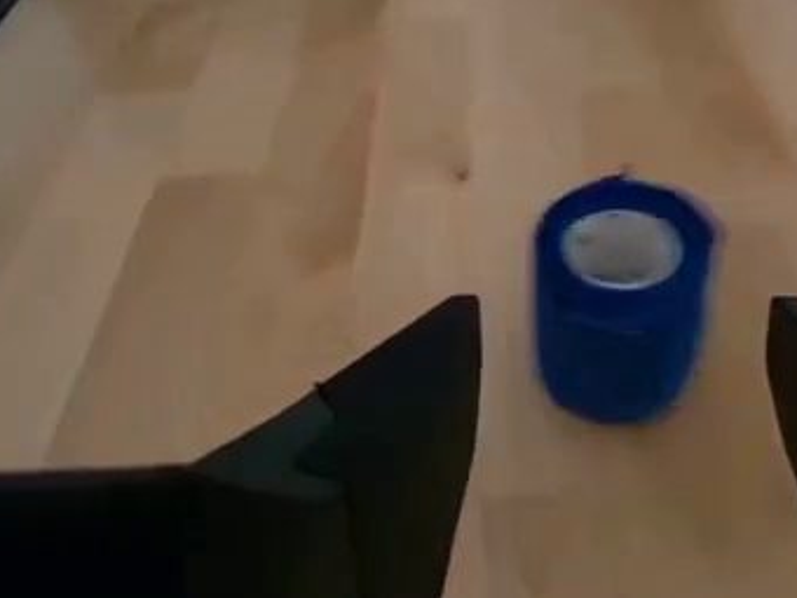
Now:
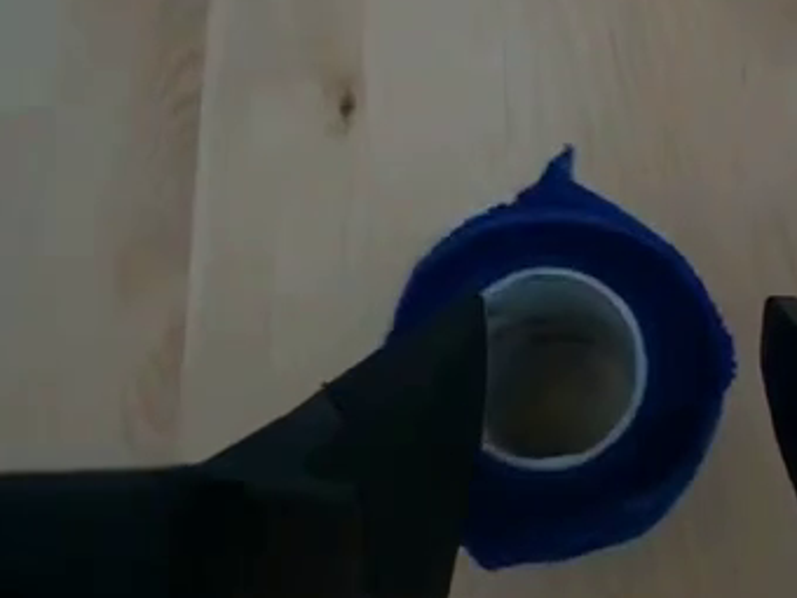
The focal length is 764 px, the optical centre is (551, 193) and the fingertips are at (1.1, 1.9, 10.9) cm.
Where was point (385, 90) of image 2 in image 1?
[489, 168]
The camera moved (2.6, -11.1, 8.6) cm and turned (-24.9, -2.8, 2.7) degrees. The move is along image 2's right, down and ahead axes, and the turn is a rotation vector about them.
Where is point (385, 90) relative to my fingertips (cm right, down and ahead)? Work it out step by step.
Match in image 1: (489, 168)
Lens distortion: small
With the camera's turn undone = (489, 168) rotated by (24.9, 2.8, -2.7) degrees = (512, -189)
Parallax in y = -189 - 90 = -279 px
Pixels from centre = -189 - 193 = -382 px
Depth = (focal length * move down - pixels from centre * move ahead) / parallax = (764 * (-11.1) - (-382) * 8.6) / (-279) = (-8480.4 - (-3285.2)) / (-279) = -5195.2 / (-279) = 18.6 cm
Right of the camera = (x - centre x) * depth / focal length = (385 - 551) * 18.6 / 764 = -4.0 cm
Down from the camera = (y - centre y) * depth / focal length = (90 - 193) * 18.6 / 764 = -2.5 cm
Offset = (right, down, depth) - fingertips = (-4.0, -2.5, 18.6) - (1.1, 1.9, 10.9) = (-5.1, -4.4, 7.7) cm
Between the fingers? no
